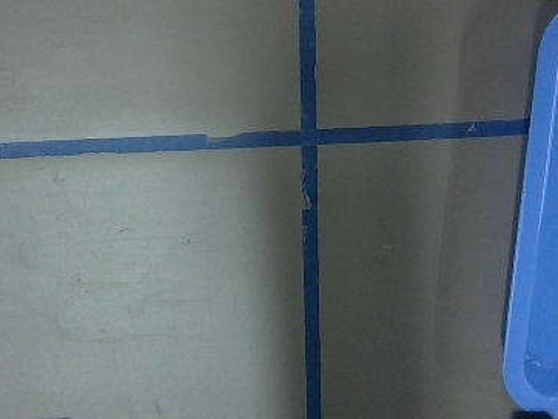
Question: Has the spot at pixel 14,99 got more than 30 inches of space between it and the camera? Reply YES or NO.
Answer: NO

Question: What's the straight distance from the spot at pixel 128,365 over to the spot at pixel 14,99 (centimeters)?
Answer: approx. 19.0 centimeters

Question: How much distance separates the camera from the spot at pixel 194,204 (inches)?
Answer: approx. 17.8 inches

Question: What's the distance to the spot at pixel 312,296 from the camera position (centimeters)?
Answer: approx. 47.4 centimeters

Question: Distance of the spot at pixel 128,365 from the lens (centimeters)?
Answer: approx. 47.7 centimeters

